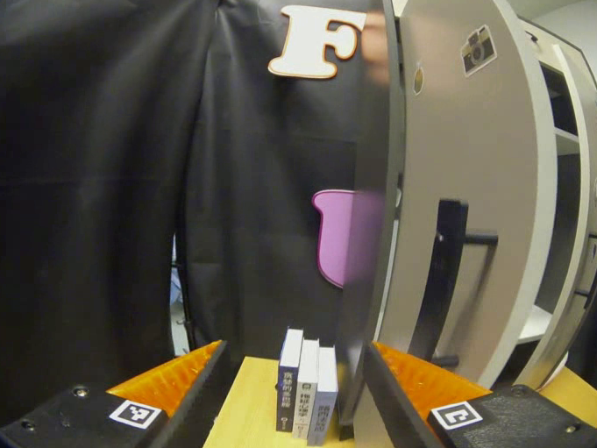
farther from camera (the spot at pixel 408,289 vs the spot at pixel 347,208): the spot at pixel 347,208
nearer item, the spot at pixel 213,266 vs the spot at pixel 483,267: the spot at pixel 483,267
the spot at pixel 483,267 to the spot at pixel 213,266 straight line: 643mm
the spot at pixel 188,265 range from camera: 670mm
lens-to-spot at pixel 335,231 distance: 699mm
